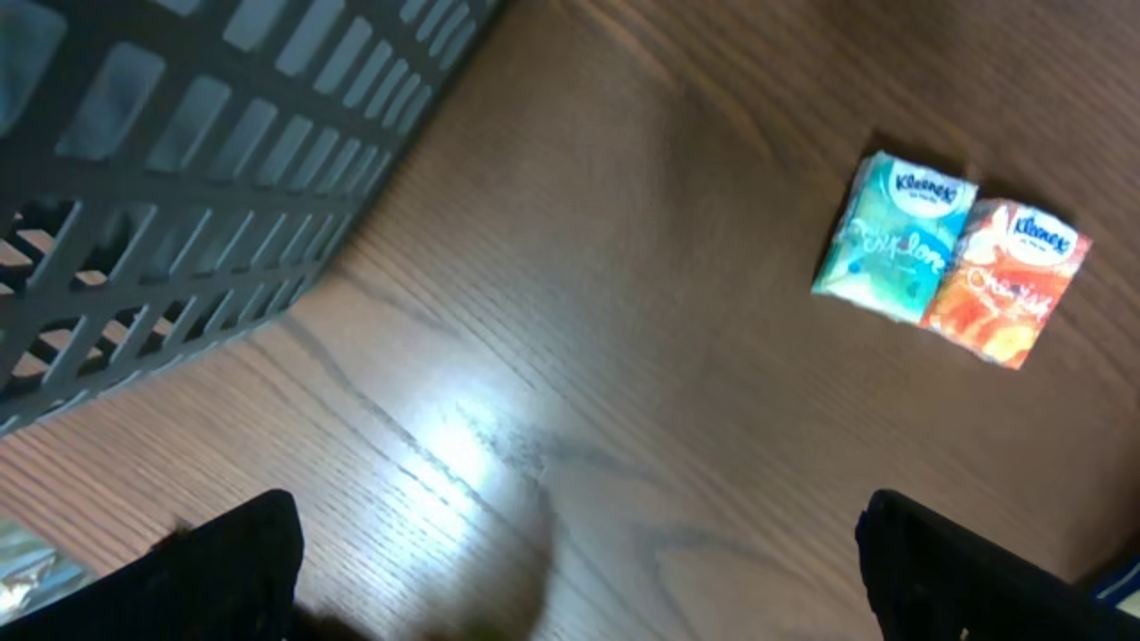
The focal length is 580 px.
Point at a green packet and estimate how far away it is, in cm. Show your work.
Pixel: (909, 205)
Edge pixels: (869, 308), (921, 166)
Span in the image = √((921 - 869)² + (308 - 166)²) = 151 px
Real span ≈ 7.3 cm
Depth = focal length · real span / span in the image = 580 · 7.3 / 151 = 28.0 cm
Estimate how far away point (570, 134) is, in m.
0.317
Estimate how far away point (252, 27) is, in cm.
14.5
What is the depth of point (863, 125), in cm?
30.7
